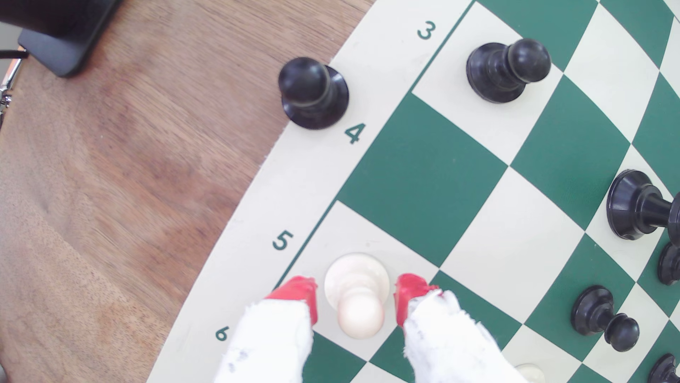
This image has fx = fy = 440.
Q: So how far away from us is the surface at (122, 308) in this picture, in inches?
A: It's about 5 in away.
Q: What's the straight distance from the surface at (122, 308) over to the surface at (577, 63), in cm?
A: approx 17 cm
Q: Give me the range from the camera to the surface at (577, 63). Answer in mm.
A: Somewhere near 120 mm.
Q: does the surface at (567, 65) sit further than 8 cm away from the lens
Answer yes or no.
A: Yes
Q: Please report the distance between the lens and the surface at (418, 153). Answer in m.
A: Maybe 0.12 m.
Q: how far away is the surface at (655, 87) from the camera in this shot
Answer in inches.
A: Roughly 5 in from the viewpoint.
